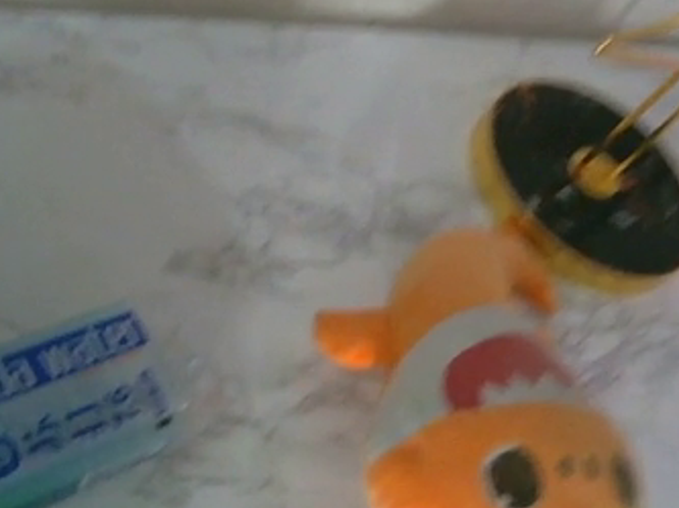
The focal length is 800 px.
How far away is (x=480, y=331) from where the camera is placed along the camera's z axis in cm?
33.0

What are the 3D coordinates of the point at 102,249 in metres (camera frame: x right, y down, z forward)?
(-0.112, -0.002, 0.371)

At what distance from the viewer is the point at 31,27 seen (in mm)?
425

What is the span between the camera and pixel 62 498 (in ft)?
0.946

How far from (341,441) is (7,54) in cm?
26.3

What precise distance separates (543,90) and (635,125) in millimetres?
71

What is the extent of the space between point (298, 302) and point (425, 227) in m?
0.099

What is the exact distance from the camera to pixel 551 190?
0.482 metres

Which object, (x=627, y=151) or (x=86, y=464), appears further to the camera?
(x=627, y=151)

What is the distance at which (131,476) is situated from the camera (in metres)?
0.323

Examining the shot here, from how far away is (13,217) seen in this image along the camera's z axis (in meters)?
0.362

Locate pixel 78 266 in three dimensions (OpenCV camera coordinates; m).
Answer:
(-0.120, 0.006, 0.362)

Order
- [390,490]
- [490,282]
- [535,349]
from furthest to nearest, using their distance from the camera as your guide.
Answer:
1. [490,282]
2. [535,349]
3. [390,490]

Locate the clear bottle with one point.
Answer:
(43, 404)

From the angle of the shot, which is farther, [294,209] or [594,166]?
[594,166]

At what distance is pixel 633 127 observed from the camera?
546mm

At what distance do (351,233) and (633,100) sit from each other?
0.289 metres

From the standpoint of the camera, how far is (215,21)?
1.579 feet
